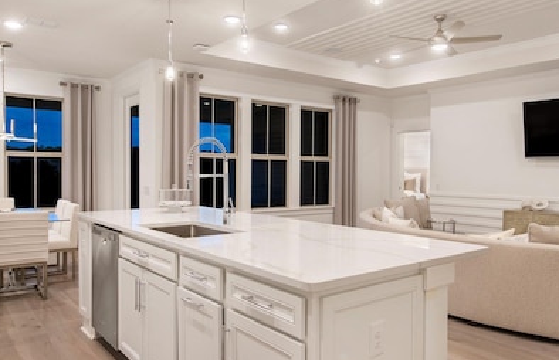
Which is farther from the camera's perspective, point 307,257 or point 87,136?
point 87,136

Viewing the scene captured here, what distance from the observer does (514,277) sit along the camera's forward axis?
3.61m

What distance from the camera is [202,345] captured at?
6.74 feet

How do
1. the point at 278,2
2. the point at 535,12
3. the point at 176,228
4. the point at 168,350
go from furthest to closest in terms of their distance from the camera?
the point at 535,12
the point at 278,2
the point at 176,228
the point at 168,350

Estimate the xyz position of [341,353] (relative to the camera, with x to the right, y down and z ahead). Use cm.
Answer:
(21, 58, 158)

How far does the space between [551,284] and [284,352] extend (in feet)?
8.85

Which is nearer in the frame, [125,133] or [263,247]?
[263,247]

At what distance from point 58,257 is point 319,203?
14.4 feet

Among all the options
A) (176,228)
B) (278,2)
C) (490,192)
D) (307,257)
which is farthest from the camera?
(490,192)

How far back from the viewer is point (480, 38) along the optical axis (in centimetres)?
497

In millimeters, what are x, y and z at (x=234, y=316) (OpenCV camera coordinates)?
(-175, 535, 1842)

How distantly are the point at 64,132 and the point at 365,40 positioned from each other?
15.0 feet

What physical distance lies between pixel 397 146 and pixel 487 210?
2.16m

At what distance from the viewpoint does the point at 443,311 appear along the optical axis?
1956 mm

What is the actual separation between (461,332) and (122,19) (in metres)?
4.19

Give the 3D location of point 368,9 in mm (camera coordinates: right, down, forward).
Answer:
(870, -1670, 4910)

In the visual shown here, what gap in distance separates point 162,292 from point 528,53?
6.12 meters

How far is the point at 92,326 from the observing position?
3.54 m

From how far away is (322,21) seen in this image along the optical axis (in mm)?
5372

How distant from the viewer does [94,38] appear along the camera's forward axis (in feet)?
18.0

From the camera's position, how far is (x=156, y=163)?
6358 millimetres

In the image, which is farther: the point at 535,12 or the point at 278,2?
the point at 535,12

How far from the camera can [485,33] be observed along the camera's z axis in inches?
242
